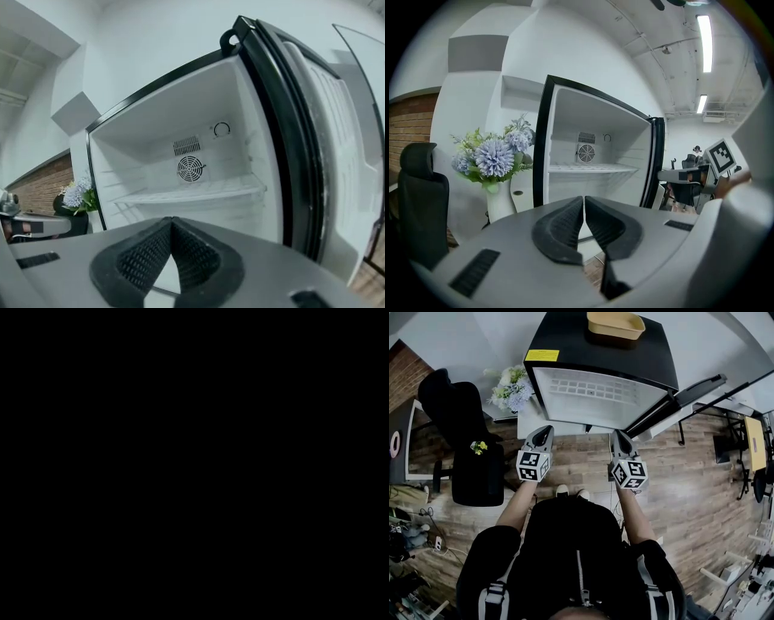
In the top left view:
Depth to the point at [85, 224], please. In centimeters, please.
Its depth is about 49.5 cm.
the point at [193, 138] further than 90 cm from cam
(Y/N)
N
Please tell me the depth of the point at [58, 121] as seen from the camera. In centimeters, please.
Approximately 59.0 cm.
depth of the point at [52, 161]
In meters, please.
It's about 0.863 m away.
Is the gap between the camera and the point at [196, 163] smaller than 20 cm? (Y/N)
N
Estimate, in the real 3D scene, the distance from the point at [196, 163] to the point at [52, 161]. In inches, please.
I'd say 60.6 in.
